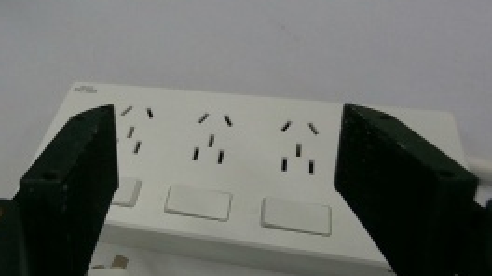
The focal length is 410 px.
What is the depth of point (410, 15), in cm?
29.2
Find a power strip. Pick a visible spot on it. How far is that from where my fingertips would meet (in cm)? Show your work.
Where the fingertips would meet: at (225, 129), depth ≈ 11.2 cm
Power strip: at (228, 196), depth ≈ 18.7 cm
Ahead = object depth − fingertip depth = 18.7 − 11.2 = 7.5 cm
Right of the fingertips ≈ 0.7 cm
Down from the fingertips ≈ 3.5 cm
Distance = √(ahead² + right² + down²) = √(7.5² + 0.7² + 3.5²) = 8.3 cm
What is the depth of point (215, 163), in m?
0.199
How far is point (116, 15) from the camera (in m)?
0.329
